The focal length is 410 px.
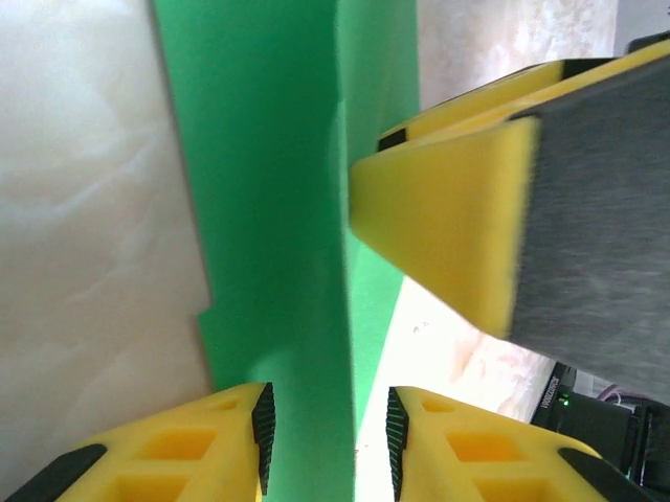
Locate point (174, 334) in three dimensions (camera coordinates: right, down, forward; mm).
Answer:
(-31, 16, 84)

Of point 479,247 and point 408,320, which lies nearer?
point 479,247

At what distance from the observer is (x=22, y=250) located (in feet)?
0.204

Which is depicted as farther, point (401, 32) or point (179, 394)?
point (401, 32)

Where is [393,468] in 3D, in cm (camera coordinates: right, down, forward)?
(1.4, 4.6, 8.9)

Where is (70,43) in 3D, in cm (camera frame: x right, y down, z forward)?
(-4.0, -3.3, 6.3)

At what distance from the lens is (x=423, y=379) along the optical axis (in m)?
0.178

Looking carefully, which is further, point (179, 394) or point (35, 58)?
point (179, 394)

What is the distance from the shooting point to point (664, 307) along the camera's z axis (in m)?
0.062

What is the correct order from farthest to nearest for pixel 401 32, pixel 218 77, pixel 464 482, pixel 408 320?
pixel 408 320
pixel 401 32
pixel 218 77
pixel 464 482

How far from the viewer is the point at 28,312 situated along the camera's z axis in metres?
0.064

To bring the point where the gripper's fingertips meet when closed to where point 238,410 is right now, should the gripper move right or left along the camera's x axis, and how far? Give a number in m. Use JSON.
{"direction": "left", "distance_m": 0.018}

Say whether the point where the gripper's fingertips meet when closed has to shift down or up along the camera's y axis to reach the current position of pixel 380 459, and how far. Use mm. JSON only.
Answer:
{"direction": "down", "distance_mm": 45}

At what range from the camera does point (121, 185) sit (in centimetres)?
7.2

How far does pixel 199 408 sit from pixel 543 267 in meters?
0.065

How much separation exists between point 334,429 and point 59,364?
8.2cm

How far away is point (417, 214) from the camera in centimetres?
7.2

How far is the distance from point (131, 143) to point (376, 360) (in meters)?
0.106

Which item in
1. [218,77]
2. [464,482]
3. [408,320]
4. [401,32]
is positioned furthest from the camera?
[408,320]

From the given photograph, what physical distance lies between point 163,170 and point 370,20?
3.07 inches

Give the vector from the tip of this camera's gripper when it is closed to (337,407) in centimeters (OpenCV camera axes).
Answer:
(0.2, 1.2, 3.1)

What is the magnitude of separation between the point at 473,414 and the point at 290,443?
0.180 ft

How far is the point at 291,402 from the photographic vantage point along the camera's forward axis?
0.355 feet

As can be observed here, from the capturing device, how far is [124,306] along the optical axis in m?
0.075

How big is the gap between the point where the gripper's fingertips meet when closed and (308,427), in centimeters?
2.6

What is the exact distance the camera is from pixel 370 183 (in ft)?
0.268

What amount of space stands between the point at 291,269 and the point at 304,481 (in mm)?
63
